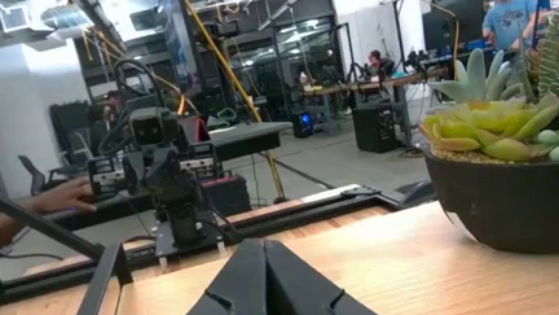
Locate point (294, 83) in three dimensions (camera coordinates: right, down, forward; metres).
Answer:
(0.185, -1.042, 6.133)

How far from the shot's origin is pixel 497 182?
0.23m

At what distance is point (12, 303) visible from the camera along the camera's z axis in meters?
0.67

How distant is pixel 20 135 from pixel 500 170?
612.4 centimetres

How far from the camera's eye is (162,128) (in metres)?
0.59

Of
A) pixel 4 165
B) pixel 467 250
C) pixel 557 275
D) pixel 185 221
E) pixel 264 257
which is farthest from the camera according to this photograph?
pixel 4 165

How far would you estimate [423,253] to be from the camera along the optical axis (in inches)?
10.62

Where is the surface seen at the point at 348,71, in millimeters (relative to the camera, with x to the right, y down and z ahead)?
(920, -1161, 6006)

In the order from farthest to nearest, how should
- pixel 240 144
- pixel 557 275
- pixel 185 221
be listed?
1. pixel 240 144
2. pixel 185 221
3. pixel 557 275

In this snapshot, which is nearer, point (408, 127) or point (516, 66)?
point (516, 66)

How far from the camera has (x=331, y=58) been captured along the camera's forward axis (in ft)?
19.81

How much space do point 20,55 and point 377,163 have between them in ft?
15.44

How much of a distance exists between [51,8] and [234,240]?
5.45 m

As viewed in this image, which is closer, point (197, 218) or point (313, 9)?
point (197, 218)

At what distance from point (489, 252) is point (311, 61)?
19.564 ft

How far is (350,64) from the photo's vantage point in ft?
19.67

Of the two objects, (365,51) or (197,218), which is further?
(365,51)

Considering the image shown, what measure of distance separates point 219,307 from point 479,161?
0.653 ft

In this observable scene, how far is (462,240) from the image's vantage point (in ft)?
0.91

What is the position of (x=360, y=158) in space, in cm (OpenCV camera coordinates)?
(95.1, 2.4, 523.8)

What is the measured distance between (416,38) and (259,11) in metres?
2.05

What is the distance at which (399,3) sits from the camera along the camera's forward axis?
5.64 metres

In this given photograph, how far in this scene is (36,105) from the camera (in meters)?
5.25
